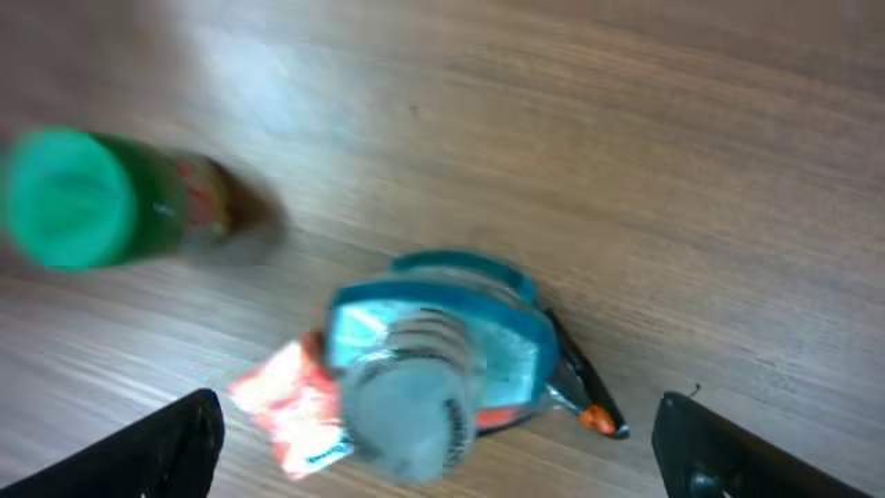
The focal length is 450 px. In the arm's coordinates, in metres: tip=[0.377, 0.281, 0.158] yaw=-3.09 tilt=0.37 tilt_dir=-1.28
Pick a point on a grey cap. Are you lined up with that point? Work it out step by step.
Grey cap: at (408, 401)
Spot straight below the gripper: (439, 400)
Gap right in the picture ~ -0.007 m
Gap up in the picture ~ -0.001 m
Picture right, in the arm's axes = (cos(yaw), sin(yaw)) = (cos(-3.09), sin(-3.09)) = (-0.999, -0.052)
Picture up, in the arm's axes = (-sin(yaw), cos(yaw)) = (0.052, -0.999)
Move = gap right * picture right + gap up * picture up = -0.007 * (-0.999, -0.052) + (-0.001) * (0.052, -0.999) = (0.007, 0.001) m
Target = tip + move = (0.377, 0.281) + (0.007, 0.001) = (0.384, 0.282) m
Distance to move = sqrt(0.007**2 + 0.001**2) = 0.007 m
Lined up (within 0.02 m)? 0.007 < 0.02, so yes
